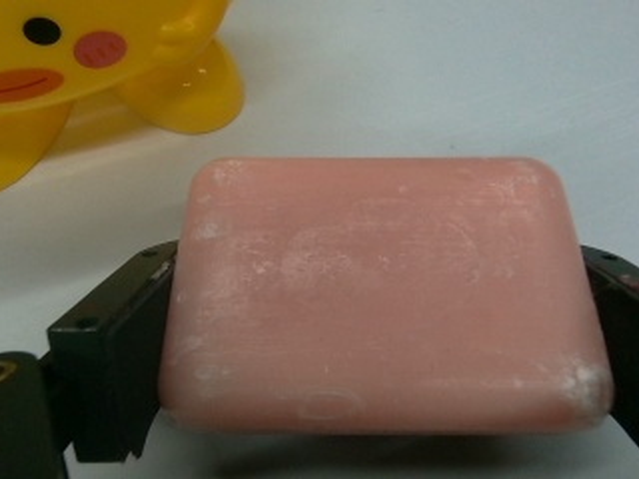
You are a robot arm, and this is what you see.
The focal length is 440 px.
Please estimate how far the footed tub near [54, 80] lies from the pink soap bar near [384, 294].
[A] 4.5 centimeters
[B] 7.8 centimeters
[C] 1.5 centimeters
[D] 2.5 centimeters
B
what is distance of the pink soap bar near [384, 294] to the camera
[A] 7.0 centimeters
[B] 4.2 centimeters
A
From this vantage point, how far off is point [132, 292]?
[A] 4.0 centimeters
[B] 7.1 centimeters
B
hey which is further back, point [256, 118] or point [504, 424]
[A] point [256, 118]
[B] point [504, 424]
A
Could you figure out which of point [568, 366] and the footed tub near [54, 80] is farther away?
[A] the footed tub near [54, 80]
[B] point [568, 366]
A
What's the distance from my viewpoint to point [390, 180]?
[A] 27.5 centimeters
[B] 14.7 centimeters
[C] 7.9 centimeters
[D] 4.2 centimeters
C
